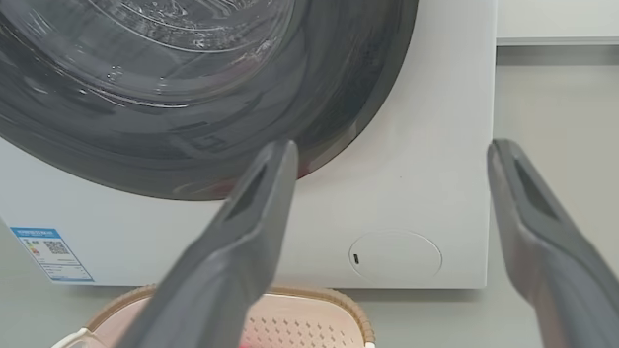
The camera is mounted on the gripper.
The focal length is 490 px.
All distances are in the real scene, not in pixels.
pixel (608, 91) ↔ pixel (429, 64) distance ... 71 cm
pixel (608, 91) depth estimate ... 90 cm
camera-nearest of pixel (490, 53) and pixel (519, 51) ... pixel (490, 53)
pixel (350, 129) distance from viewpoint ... 44 cm
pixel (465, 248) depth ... 55 cm
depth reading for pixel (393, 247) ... 56 cm
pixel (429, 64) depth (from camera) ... 41 cm
